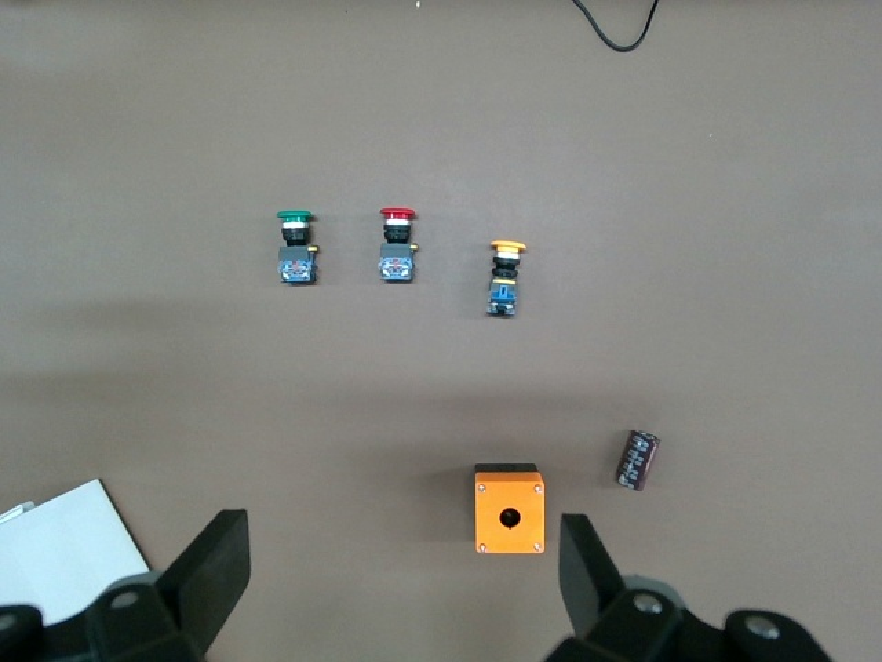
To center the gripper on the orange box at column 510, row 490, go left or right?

right

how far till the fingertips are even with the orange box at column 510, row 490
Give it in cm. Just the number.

38.2

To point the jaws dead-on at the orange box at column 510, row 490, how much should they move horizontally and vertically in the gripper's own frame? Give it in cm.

8.4 to the right, 15.1 down

